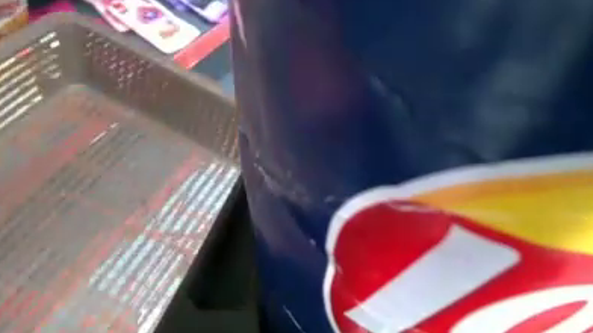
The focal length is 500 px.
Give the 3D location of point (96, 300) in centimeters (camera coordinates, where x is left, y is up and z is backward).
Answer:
(18.0, -12.1, -46.4)

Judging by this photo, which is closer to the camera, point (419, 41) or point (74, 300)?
point (419, 41)

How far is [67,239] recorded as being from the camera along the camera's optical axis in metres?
0.491

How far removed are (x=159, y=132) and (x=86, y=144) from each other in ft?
0.255

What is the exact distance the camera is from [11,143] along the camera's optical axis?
525 mm

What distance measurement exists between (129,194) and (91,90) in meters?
0.138

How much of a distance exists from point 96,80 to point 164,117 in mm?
83

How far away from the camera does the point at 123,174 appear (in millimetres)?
552

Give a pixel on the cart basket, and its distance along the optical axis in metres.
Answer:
[26, 220], 0.491 metres

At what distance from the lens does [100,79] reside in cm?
57.9

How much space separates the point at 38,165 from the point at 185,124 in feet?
0.503

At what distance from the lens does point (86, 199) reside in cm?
52.3

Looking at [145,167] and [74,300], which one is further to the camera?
[145,167]

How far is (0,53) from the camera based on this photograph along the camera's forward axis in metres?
0.499

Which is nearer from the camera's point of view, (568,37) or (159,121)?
(568,37)

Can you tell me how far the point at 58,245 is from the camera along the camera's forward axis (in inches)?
19.13

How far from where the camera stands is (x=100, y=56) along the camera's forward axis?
0.563 meters

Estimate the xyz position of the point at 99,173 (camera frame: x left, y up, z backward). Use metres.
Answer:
(0.208, -0.007, -0.545)
